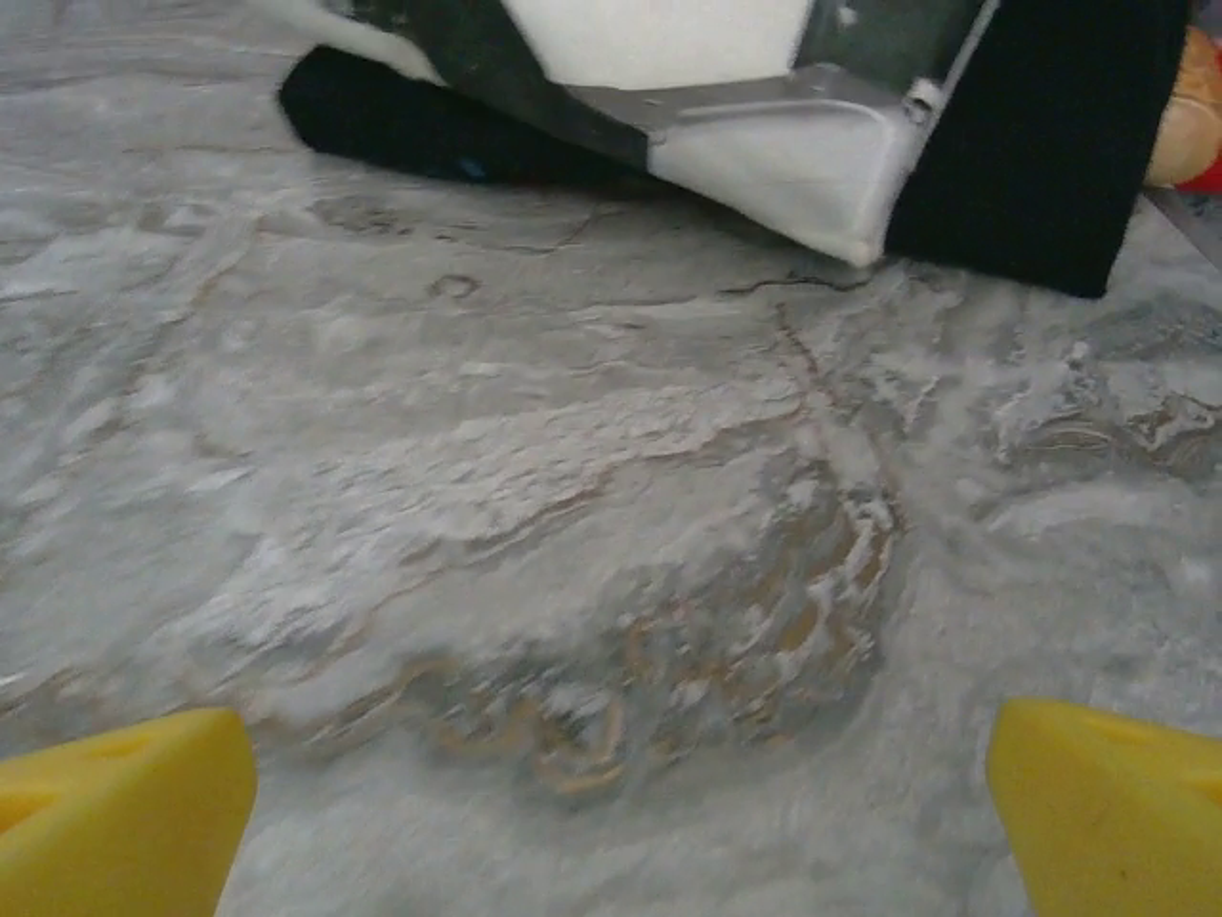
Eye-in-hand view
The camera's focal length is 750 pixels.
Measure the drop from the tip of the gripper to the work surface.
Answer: 52 mm
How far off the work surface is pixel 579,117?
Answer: 45 mm
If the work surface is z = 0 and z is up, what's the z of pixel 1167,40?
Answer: 44 mm
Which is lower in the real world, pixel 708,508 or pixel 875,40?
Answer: pixel 708,508
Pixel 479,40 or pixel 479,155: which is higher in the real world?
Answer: pixel 479,40
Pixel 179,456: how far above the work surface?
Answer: 0 mm
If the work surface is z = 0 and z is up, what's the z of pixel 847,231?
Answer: 30 mm
